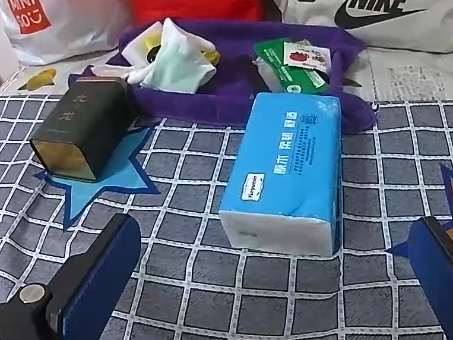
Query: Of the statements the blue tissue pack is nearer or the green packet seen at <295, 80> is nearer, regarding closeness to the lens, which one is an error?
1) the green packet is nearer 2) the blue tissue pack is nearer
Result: 1)
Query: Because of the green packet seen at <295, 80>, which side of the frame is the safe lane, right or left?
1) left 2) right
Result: 1)
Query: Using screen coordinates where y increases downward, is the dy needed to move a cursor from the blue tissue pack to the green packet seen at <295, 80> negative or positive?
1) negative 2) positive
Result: 1)
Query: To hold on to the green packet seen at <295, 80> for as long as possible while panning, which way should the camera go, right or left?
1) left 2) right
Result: 2)
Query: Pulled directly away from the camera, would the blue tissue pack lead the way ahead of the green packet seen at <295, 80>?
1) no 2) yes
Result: 1)
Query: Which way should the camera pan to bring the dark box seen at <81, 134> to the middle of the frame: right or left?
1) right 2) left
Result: 2)
